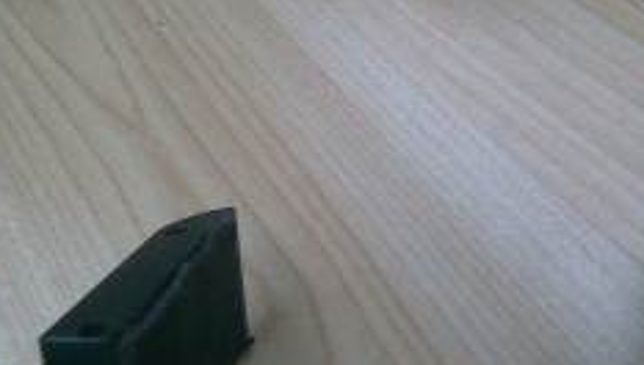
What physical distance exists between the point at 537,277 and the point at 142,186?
76 millimetres

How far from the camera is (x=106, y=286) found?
68 mm

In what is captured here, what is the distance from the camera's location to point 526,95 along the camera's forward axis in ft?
0.396

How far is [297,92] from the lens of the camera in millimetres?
129

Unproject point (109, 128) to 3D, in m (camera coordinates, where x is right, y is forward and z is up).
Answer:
(-0.043, 0.131, 0.011)

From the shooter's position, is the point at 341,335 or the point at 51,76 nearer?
the point at 341,335

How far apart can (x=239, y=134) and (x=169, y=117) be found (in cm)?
1.6

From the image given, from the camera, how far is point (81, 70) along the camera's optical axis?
5.53 inches

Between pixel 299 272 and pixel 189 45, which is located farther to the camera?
pixel 189 45

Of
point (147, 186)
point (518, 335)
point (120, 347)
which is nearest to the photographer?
point (120, 347)

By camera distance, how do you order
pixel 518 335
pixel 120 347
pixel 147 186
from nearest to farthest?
1. pixel 120 347
2. pixel 518 335
3. pixel 147 186

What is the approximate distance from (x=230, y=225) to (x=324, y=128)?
46 millimetres

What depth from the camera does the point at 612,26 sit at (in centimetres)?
12.7

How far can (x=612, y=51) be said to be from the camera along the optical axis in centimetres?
12.4

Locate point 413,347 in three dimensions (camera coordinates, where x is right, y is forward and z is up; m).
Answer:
(0.015, 0.098, -0.027)

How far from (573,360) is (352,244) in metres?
0.043

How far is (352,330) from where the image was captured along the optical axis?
0.332ft

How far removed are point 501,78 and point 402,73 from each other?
21mm

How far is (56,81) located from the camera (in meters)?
0.140

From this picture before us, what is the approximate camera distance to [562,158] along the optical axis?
11.2 cm

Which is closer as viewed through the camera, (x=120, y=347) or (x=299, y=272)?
(x=120, y=347)

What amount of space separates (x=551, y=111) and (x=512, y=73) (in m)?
0.013

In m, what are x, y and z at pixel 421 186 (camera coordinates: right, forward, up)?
(0.019, 0.113, -0.001)
